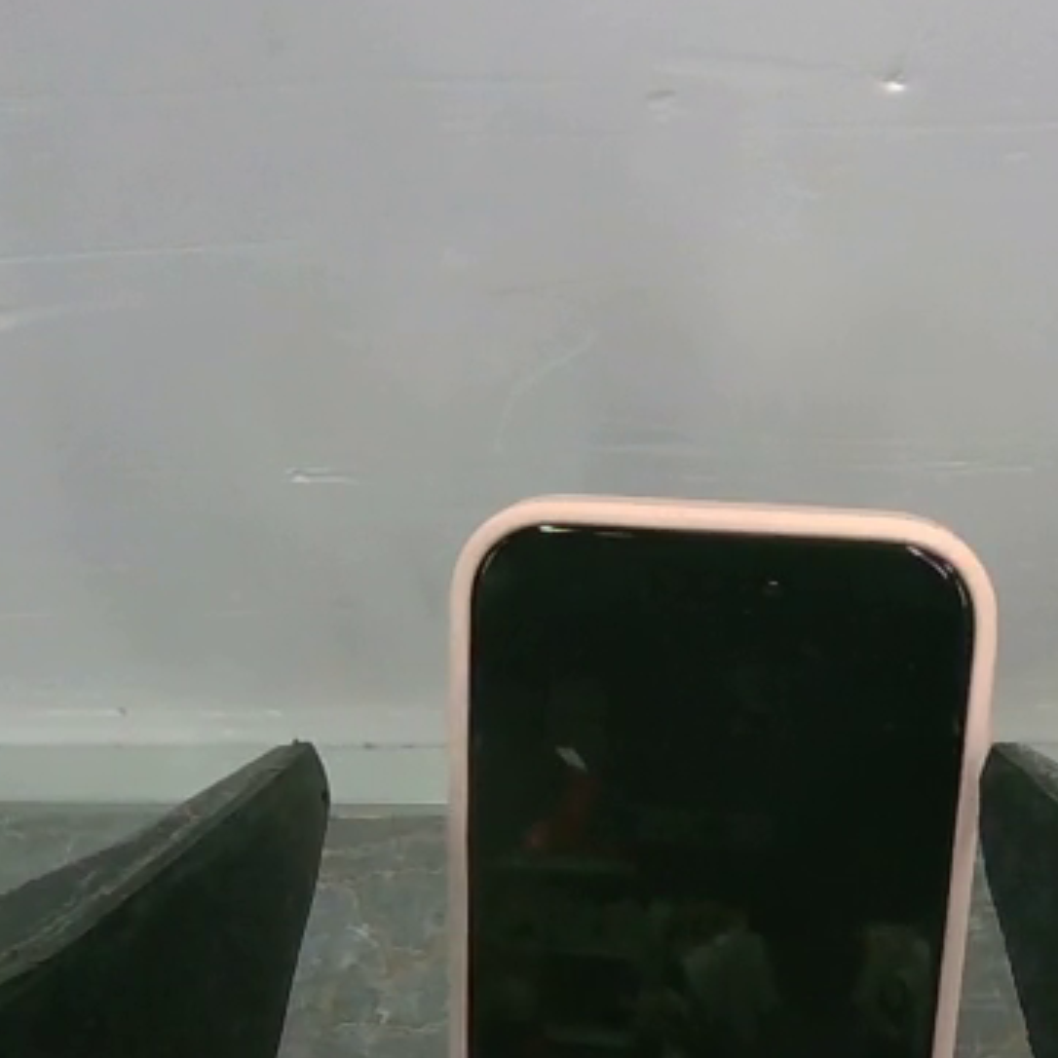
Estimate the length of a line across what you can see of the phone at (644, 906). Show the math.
Real size ≈ 7.5 cm
Endpoints: (451, 906), (968, 906)
Apparent size = 968 - 451 = 517 px
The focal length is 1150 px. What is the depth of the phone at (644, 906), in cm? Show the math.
Distance from the camera = focal length · real size / apparent size = 1150 · 7.5 / 517 = 16.7 cm
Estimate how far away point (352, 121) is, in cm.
22.0
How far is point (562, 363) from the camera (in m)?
0.260
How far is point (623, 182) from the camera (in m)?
0.227
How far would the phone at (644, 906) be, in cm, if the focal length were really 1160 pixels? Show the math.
Distance from the camera = focal length · real size / apparent size = 1160 · 7.5 / 517 = 16.8 cm
